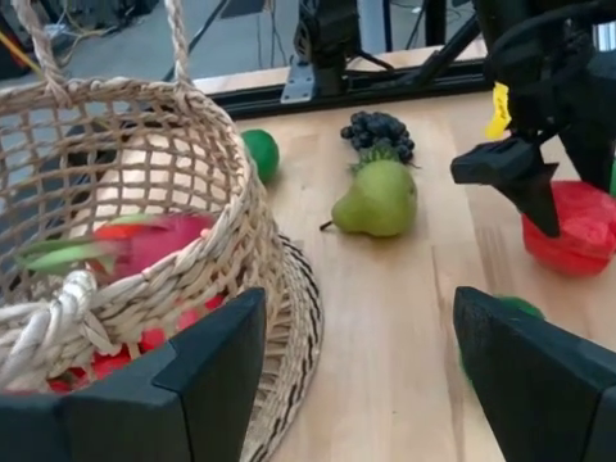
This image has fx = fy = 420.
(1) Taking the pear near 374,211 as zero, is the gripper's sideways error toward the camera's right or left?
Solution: left
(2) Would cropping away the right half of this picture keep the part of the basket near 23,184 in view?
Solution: yes
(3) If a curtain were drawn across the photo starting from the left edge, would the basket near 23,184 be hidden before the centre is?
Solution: yes
